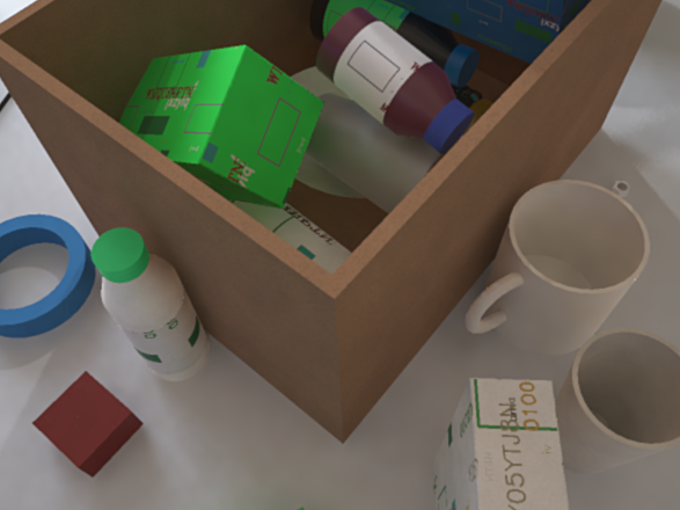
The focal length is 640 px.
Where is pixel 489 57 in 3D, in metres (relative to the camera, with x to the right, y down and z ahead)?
(0.144, -0.190, 0.619)

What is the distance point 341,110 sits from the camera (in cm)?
43.7

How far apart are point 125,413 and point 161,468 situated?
47mm

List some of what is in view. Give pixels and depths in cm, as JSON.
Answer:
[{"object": "box", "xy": [226, 121], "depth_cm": 36.6}, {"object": "bottle", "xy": [392, 80], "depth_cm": 36.5}]

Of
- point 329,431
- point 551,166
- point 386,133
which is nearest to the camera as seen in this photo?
point 386,133

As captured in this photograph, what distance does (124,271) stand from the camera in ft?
1.176

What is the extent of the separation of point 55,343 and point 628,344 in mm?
412

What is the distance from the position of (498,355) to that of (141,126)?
305 millimetres

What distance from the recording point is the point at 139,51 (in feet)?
1.446

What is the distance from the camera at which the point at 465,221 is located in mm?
372

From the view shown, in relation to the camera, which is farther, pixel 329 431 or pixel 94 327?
pixel 94 327

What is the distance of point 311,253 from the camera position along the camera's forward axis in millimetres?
430

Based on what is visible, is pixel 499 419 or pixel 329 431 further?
pixel 329 431

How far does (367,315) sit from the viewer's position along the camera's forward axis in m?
0.317

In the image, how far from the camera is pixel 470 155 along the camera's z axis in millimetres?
306

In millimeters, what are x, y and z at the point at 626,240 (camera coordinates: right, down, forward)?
(198, -10, 445)

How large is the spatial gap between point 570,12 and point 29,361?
18.08 inches

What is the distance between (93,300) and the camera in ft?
1.688
